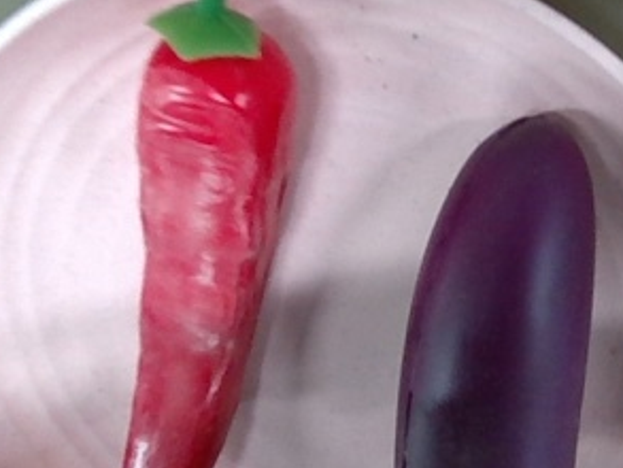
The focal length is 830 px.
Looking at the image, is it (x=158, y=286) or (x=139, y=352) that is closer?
(x=158, y=286)

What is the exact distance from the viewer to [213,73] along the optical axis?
0.179 metres

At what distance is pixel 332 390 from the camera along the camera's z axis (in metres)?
0.225

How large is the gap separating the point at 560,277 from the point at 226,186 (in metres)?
0.078

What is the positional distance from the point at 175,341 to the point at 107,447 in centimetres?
5.0

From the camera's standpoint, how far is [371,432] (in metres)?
0.227

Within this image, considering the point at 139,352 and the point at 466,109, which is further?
the point at 139,352

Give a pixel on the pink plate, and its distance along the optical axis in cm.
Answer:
[1,252], 21.0 cm

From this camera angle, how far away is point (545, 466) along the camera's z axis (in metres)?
0.157

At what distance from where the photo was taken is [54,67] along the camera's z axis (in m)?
0.186

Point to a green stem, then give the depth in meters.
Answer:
[209,32], 0.176 meters

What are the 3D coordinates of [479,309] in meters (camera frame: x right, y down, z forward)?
(0.031, 0.014, 0.149)

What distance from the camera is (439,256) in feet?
0.514

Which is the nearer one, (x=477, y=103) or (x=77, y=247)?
(x=477, y=103)

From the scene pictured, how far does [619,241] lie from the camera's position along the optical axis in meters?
0.186

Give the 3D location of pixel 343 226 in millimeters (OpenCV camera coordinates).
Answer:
(8, -2, 203)

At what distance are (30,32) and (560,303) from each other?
0.118 meters

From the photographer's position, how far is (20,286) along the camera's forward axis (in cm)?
21.5

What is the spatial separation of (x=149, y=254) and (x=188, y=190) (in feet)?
0.071
